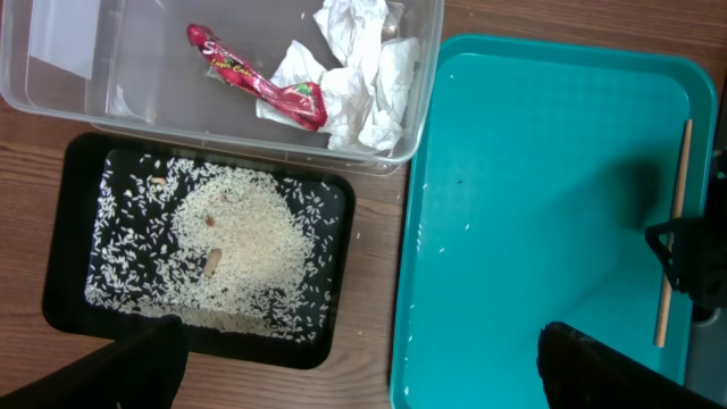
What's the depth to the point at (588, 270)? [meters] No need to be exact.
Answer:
0.39
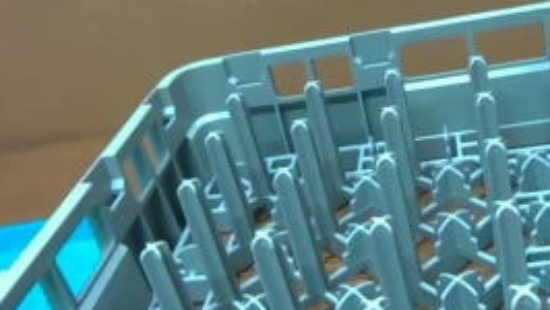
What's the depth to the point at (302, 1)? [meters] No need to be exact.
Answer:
0.59
